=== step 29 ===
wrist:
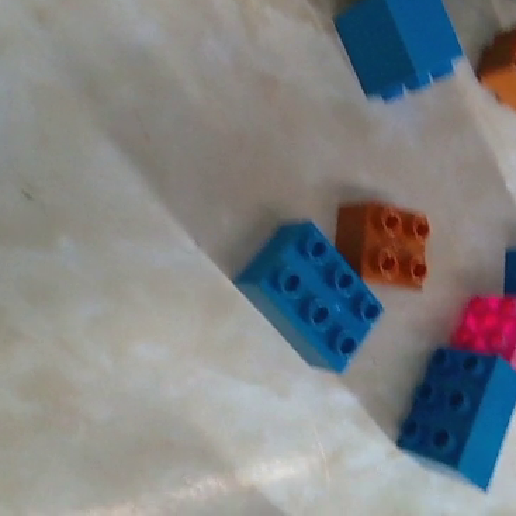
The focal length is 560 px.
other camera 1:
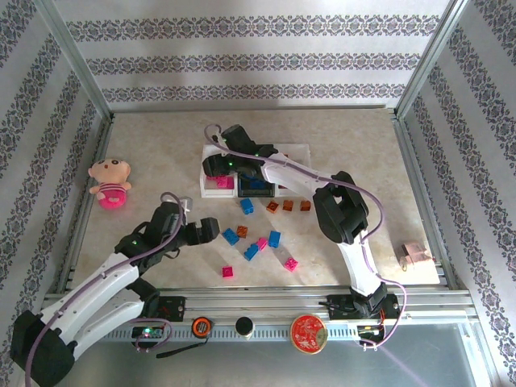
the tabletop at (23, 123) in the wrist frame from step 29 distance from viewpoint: 0.176 m
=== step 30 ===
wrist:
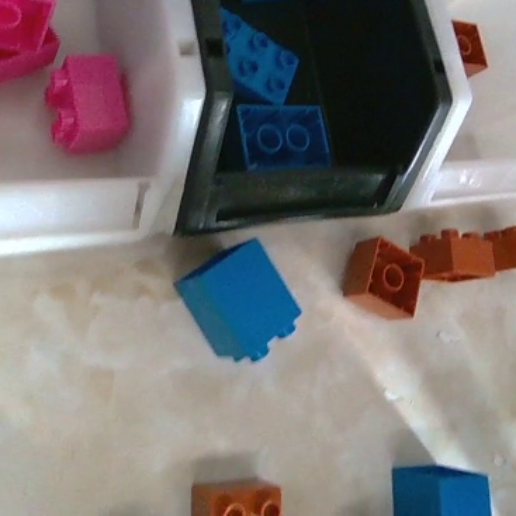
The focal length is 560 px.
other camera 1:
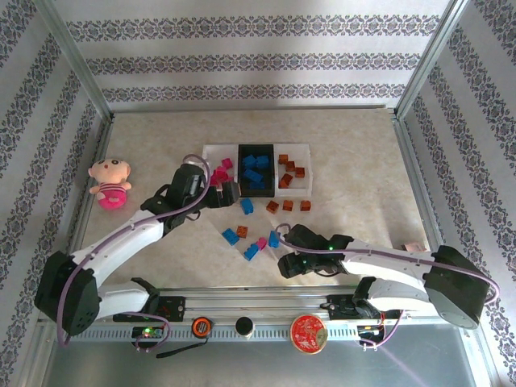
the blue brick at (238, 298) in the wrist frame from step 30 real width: 0.041 m
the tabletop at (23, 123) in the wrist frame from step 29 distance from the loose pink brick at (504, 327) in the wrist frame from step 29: 0.207 m
